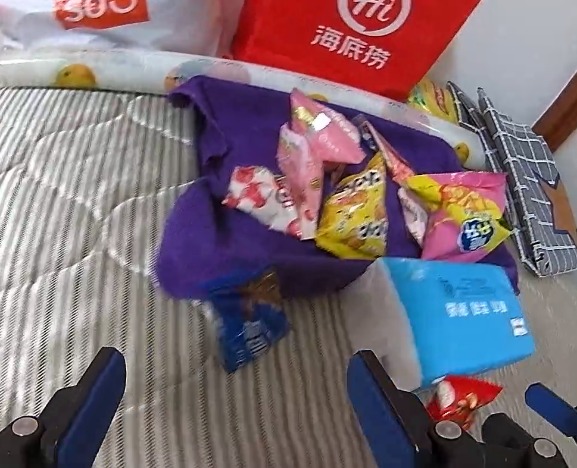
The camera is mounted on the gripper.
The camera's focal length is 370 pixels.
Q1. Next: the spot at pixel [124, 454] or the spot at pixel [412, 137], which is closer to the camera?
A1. spot at pixel [124, 454]

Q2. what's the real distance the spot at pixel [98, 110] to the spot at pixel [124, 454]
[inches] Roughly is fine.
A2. 11

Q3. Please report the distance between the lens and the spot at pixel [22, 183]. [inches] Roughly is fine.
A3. 9

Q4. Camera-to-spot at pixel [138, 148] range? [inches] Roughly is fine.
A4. 11

